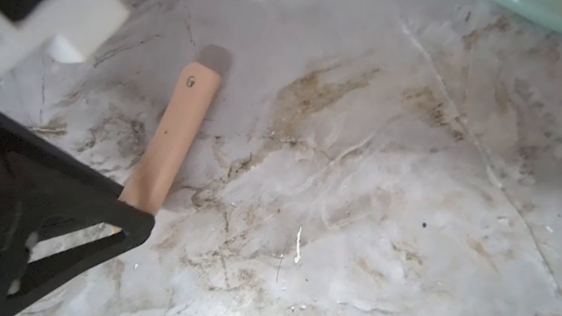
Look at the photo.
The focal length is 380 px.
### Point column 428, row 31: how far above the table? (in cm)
It's 0.0 cm up.

